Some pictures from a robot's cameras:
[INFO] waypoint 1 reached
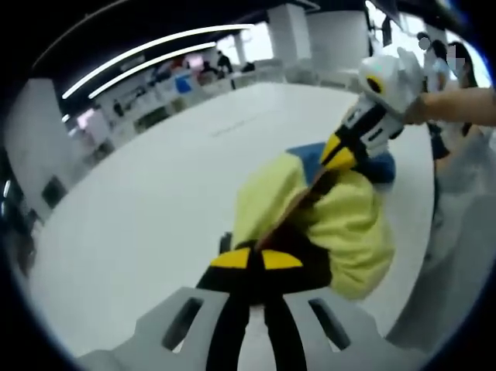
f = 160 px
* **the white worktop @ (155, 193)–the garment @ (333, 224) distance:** 34.9 cm
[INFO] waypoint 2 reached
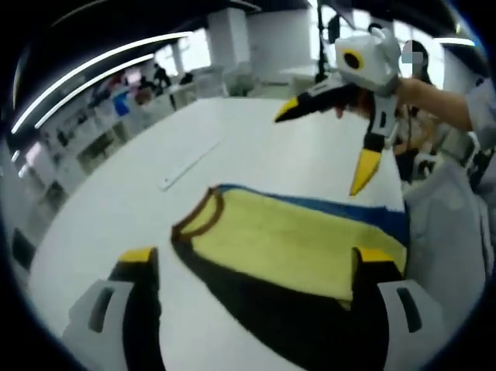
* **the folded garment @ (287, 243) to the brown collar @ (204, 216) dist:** 16.7 cm
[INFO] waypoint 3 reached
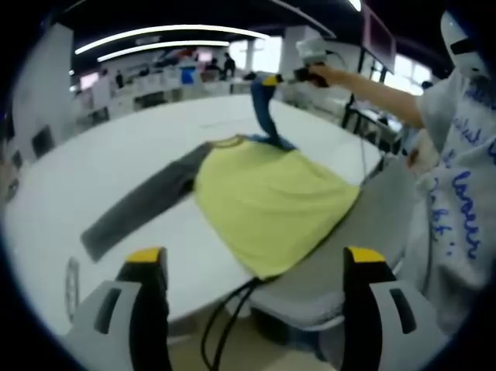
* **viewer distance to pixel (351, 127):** 196.9 cm
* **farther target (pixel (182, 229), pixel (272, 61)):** pixel (272, 61)
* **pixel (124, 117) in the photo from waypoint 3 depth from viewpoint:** 75.5 cm
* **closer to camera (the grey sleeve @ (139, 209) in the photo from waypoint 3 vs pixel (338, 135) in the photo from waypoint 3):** the grey sleeve @ (139, 209) in the photo from waypoint 3
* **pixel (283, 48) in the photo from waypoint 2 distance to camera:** 329.8 cm
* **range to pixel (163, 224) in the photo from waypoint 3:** 26.7 cm
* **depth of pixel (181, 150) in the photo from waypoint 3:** 47.9 cm
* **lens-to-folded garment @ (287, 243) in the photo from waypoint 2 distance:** 25.3 cm
